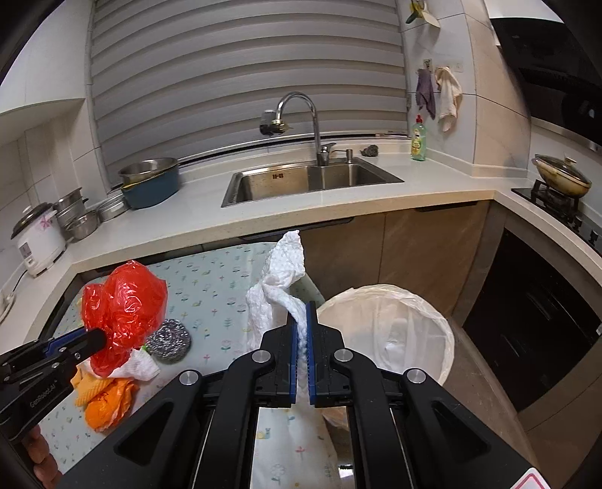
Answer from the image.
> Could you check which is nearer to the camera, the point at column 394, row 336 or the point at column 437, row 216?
The point at column 394, row 336.
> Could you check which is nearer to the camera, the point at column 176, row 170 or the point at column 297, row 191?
The point at column 176, row 170.
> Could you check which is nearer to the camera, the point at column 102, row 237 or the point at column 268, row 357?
The point at column 268, row 357.
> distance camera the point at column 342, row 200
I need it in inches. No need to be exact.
23 in.
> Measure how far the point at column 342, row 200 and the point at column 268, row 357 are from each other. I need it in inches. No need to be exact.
21 in.
